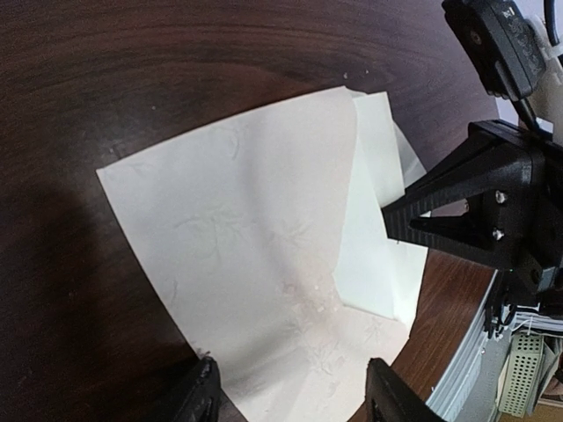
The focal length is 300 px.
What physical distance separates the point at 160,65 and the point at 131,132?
0.083 feet

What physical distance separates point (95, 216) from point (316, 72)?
0.110 m

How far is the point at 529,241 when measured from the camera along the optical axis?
119 mm

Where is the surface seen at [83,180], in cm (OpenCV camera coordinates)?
(-5.9, -1.1, 7.0)

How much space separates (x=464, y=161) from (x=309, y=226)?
0.086m

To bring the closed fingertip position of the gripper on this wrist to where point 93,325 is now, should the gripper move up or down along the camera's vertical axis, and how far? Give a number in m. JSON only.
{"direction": "up", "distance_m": 0.022}

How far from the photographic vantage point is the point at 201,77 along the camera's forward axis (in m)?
0.092

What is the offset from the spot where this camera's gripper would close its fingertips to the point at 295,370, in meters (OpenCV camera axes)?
(0.001, 0.012, 0.023)

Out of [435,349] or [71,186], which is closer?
[71,186]

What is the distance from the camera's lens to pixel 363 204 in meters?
0.140

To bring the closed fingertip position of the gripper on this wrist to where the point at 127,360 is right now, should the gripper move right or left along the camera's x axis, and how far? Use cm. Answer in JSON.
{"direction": "left", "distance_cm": 5.2}

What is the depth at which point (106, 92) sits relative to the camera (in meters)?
0.072

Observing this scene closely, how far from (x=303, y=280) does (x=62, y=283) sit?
88mm

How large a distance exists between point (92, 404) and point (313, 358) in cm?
9.1

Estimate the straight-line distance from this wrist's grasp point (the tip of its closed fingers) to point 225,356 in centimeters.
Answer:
2.5

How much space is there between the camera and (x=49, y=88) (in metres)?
0.061

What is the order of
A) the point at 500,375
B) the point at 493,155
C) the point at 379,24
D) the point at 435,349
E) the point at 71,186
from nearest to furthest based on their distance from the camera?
the point at 71,186
the point at 493,155
the point at 379,24
the point at 435,349
the point at 500,375

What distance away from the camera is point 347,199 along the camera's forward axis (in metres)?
0.135

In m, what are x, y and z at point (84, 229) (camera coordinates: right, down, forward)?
(-0.058, 0.003, 0.070)

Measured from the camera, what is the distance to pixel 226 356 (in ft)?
0.320

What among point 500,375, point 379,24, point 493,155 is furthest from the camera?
point 500,375

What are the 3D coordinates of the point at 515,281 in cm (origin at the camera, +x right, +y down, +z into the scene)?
(33.9, 9.3, 35.1)

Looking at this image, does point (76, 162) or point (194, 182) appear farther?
point (194, 182)

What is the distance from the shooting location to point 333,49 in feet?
0.441

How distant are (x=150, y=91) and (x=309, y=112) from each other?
0.067 m

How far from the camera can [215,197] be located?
96mm
